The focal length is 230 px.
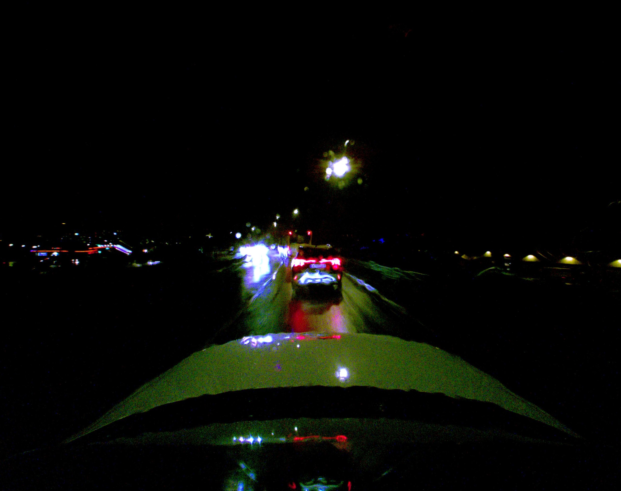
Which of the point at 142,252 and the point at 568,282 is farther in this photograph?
the point at 142,252

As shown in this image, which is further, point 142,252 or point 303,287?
point 142,252

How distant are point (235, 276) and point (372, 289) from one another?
732cm

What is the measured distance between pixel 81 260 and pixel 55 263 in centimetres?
104

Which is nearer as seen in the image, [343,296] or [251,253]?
[343,296]

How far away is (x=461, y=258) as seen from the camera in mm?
8668

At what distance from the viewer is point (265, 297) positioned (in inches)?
268

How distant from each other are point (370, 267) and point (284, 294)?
4.24 m

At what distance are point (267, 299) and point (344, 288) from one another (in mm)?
2360

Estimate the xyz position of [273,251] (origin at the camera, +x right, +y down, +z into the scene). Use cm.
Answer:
(-1094, 195, 6065)

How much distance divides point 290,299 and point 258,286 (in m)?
2.24

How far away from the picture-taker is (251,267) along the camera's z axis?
648 inches

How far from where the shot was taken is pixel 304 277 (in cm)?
706

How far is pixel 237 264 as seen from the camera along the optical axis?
64.7ft

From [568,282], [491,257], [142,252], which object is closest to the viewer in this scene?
[568,282]

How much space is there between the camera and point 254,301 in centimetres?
660

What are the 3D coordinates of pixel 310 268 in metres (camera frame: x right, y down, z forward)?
(-0.13, 0.74, 7.10)

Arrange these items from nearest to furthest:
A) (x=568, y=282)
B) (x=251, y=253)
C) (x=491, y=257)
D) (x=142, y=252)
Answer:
(x=568, y=282)
(x=491, y=257)
(x=142, y=252)
(x=251, y=253)

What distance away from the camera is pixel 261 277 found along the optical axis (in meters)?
11.1

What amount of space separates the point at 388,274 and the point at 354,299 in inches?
77.0

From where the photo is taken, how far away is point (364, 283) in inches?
346

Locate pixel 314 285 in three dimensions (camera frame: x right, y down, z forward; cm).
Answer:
(0, 124, 712)

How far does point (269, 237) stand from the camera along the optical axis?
249ft
